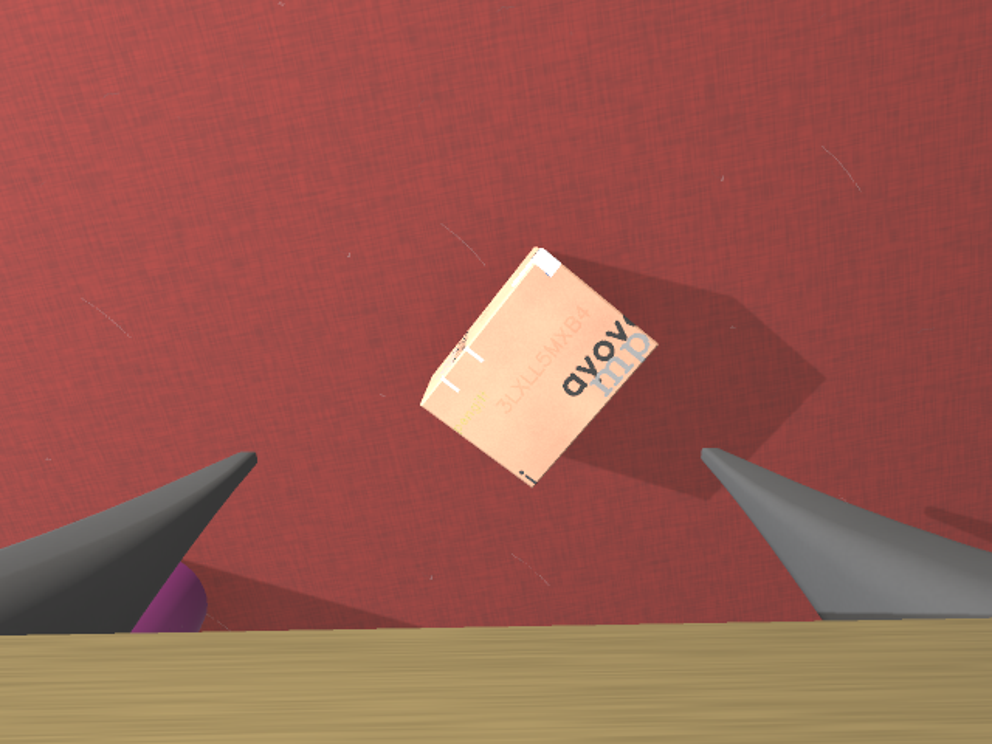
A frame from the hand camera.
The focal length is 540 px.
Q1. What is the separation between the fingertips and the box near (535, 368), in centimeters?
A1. Right now, the box near (535, 368) is 8.4 centimeters from the gripper tips.

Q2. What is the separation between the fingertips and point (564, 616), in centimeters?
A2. Right now, point (564, 616) is 19.9 centimeters from the gripper tips.

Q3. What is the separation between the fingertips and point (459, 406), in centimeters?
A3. Right now, point (459, 406) is 8.3 centimeters from the gripper tips.

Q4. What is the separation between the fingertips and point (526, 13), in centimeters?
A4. Right now, point (526, 13) is 19.1 centimeters from the gripper tips.

